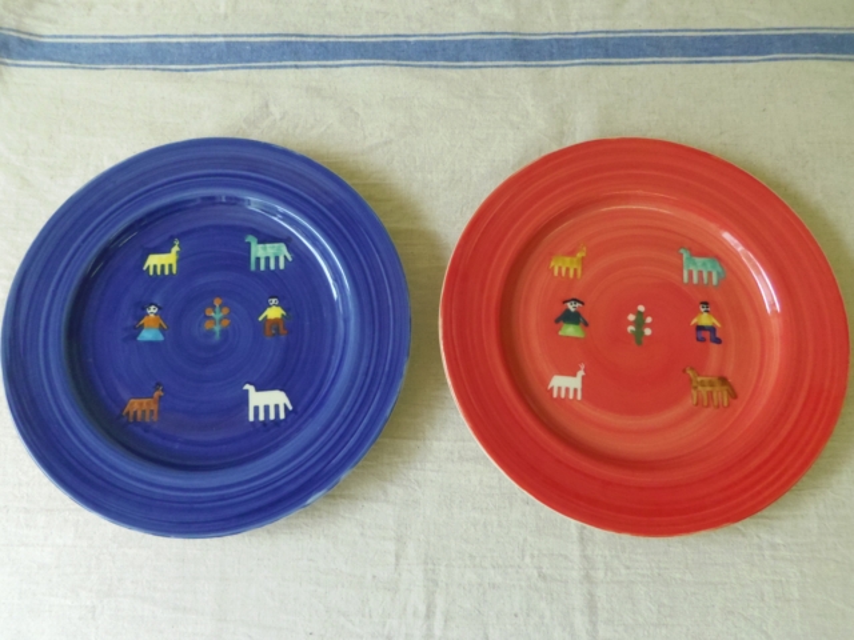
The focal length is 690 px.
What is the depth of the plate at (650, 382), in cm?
46.0
